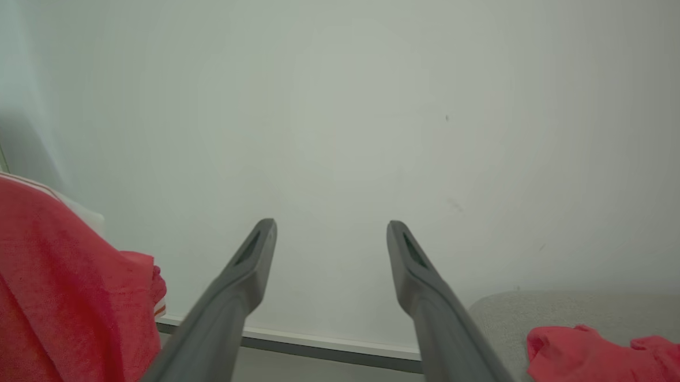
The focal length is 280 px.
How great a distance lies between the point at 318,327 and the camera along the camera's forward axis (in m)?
0.694

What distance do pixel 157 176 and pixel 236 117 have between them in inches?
10.81

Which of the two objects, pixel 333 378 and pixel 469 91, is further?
pixel 333 378

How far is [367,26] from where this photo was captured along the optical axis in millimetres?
496

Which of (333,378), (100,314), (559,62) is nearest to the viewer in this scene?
(100,314)

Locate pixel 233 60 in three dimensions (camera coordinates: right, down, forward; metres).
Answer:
(-0.214, -0.259, 0.564)

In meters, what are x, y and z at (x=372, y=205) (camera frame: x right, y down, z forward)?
(0.065, 0.030, 0.576)

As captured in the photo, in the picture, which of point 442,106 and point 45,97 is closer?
point 442,106

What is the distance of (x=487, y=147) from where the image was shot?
1.642ft

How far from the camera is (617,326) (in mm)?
305

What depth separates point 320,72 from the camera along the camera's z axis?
0.533 metres

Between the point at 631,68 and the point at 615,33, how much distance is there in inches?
2.32

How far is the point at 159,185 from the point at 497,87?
76.0 centimetres

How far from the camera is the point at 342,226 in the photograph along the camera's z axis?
23.72 inches

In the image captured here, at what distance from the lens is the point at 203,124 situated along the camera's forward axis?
24.20 inches

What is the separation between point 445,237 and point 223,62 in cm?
56.8

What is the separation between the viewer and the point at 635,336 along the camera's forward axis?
285 millimetres

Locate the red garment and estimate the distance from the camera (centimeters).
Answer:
(612, 360), 20.2 centimeters
